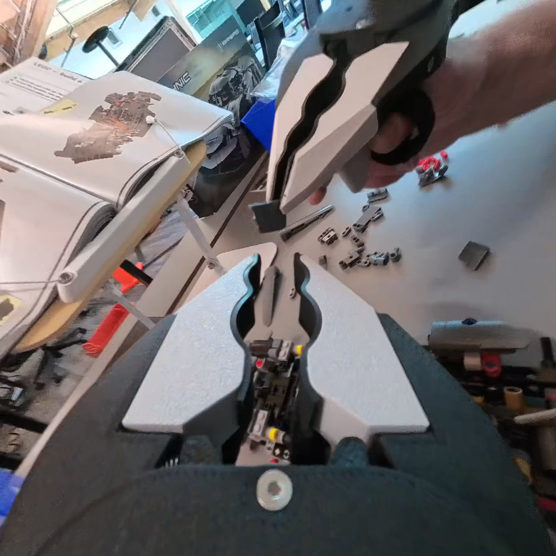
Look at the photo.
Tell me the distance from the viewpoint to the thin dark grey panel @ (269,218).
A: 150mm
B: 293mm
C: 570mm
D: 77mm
A: 150mm
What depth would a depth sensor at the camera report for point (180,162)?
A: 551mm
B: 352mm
B: 352mm
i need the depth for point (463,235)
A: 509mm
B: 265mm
B: 265mm
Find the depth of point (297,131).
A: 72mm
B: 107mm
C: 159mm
C: 159mm
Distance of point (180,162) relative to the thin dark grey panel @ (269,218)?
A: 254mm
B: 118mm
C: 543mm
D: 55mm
A: 254mm
